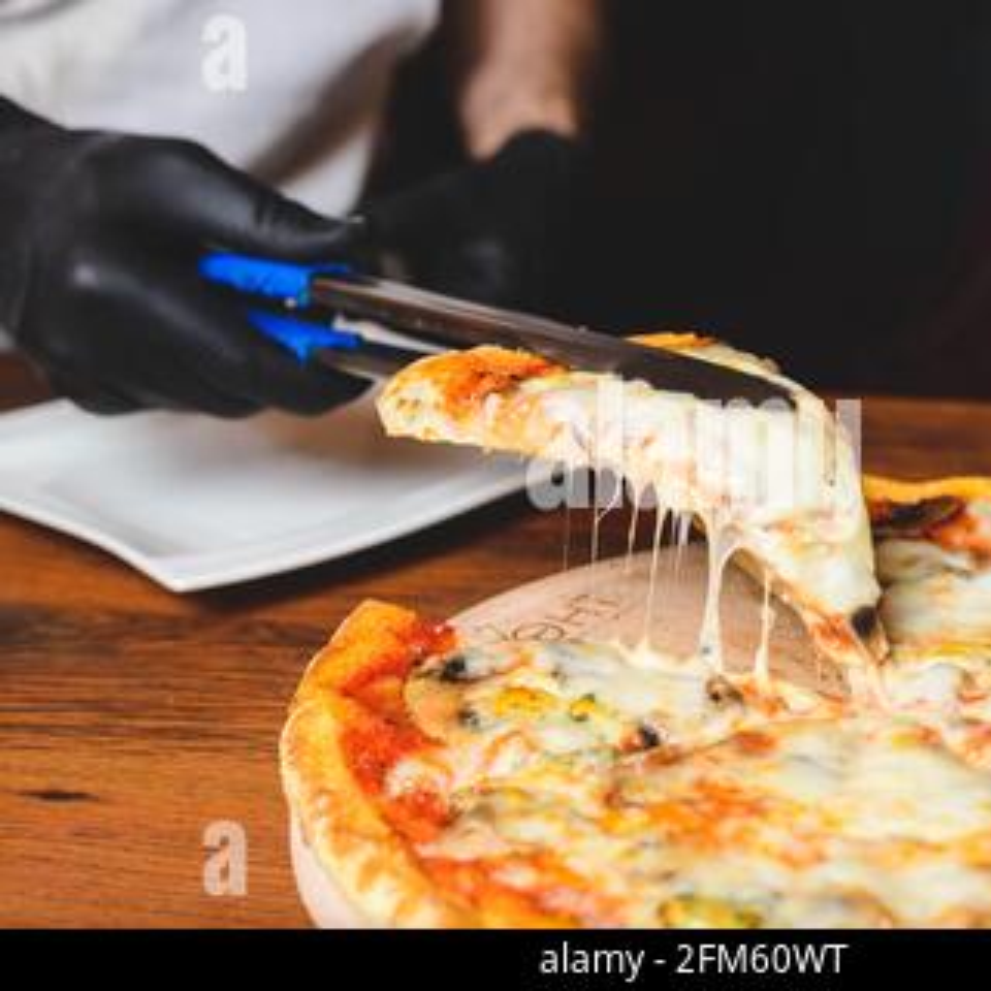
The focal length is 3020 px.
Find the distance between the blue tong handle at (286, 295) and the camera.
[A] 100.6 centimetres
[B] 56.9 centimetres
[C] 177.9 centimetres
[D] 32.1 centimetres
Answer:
[A]
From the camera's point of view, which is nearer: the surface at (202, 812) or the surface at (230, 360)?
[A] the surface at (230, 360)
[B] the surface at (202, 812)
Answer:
[B]
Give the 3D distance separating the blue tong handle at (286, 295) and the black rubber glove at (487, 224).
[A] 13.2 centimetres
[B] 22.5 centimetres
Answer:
[A]
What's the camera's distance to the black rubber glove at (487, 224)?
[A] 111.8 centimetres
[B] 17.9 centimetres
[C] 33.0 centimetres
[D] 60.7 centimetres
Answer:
[A]
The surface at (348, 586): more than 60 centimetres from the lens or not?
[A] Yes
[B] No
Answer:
[A]
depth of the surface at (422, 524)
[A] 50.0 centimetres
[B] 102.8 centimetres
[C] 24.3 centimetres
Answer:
[B]
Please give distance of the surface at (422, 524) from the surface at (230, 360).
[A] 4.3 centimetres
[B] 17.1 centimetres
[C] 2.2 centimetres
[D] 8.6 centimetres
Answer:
[D]
